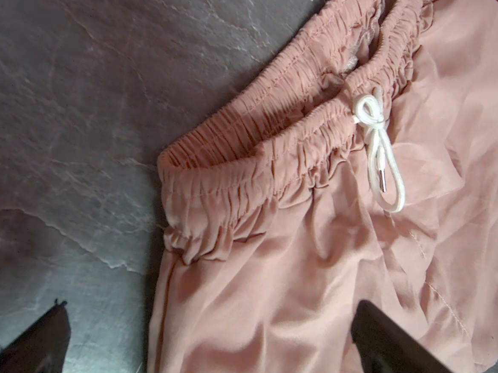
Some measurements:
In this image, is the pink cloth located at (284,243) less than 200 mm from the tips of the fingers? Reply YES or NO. YES.
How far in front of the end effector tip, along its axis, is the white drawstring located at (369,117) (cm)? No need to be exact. About 11 cm.
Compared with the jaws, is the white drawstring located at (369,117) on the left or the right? Right.
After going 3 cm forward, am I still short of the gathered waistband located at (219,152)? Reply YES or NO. YES.
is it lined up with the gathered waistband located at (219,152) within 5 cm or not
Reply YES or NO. YES.
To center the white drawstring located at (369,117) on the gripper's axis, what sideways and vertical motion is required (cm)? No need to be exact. Right 10 cm, up 3 cm.
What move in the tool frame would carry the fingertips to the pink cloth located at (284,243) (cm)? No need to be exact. Right 4 cm, down 2 cm, forward 6 cm.
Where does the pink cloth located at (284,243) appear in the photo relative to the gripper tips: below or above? Above.
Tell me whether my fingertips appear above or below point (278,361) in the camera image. Above.
